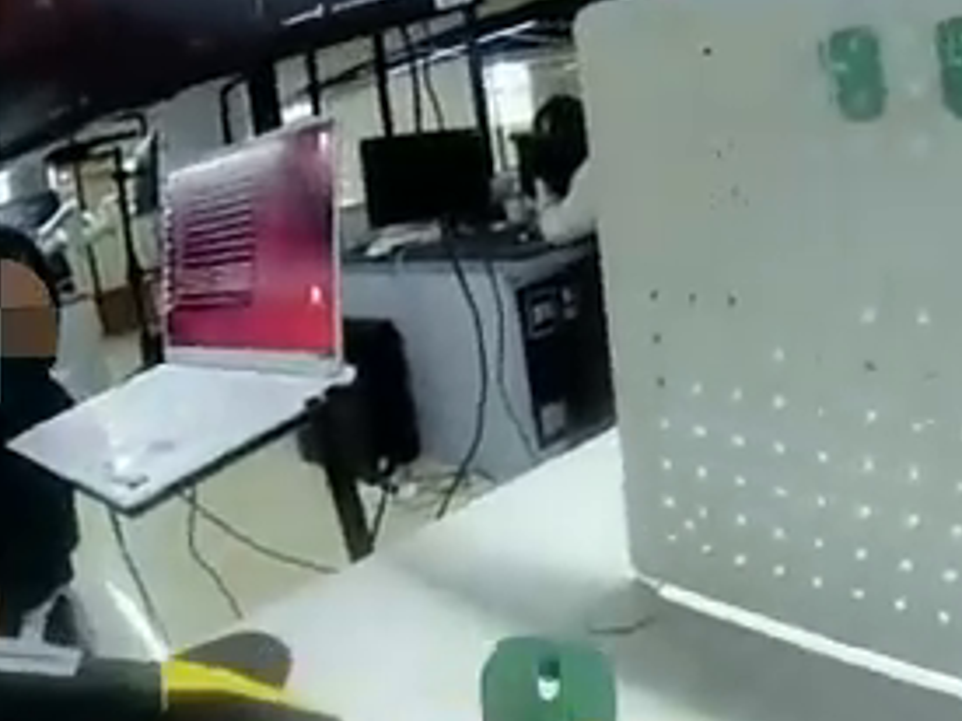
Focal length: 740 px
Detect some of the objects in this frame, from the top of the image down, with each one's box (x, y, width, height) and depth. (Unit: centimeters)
laptop: [10, 119, 340, 395], 72.0 cm
black computer monitor: [360, 130, 133, 98], 287.6 cm

